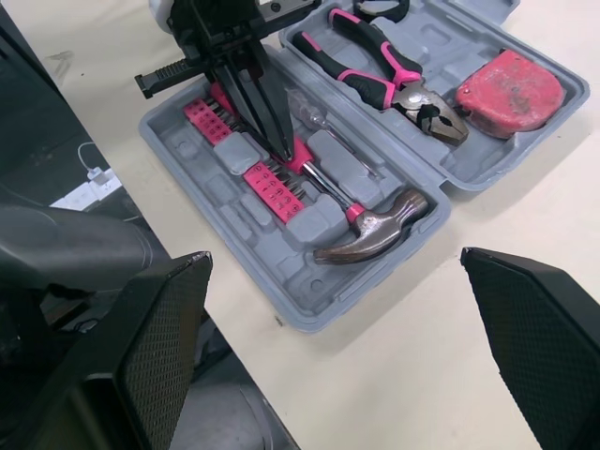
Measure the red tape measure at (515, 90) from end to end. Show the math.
Physical size ≈ 5.9 cm
Endpoints: (478, 128), (540, 66)
Size in pixels = √((540 − 478)² + (128 − 66)²) = 88 px
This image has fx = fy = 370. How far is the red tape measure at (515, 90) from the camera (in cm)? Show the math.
Distance = focal length × physical size ÷ size in pixels = 370 × 5.9 ÷ 88 = 24.8 cm
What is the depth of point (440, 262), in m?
0.220
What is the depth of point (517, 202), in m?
0.230
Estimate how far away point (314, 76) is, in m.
0.273
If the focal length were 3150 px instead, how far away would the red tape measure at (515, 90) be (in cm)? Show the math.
Distance = focal length × physical size ÷ size in pixels = 3150 × 5.9 ÷ 88 = 211.2 cm
